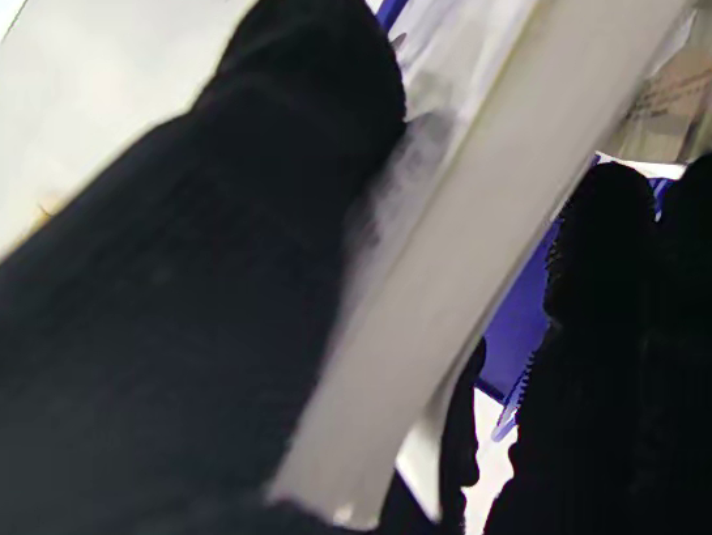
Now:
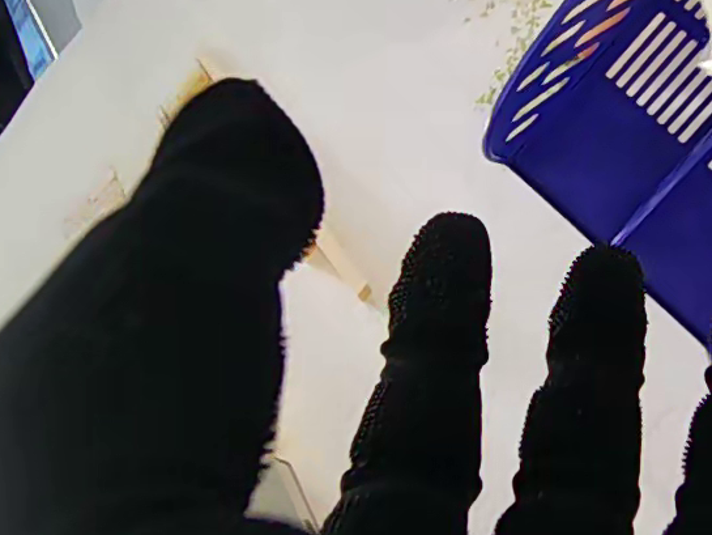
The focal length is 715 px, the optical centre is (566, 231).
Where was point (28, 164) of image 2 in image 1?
out of view
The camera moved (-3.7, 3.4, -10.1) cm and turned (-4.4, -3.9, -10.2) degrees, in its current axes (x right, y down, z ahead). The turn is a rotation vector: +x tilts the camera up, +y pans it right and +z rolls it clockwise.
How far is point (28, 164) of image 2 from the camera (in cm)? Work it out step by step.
In image 1: out of view, so can't triangulate
Estimated depth ≈ 101.9 cm
